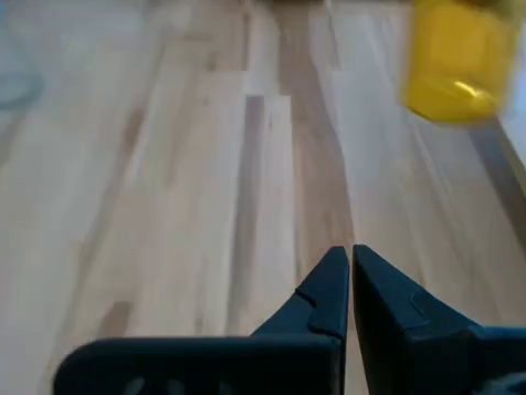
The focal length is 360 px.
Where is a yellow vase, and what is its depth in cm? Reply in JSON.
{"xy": [466, 29], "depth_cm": 17.8}
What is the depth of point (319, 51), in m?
0.408
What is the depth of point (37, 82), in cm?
33.9
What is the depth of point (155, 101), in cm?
33.7
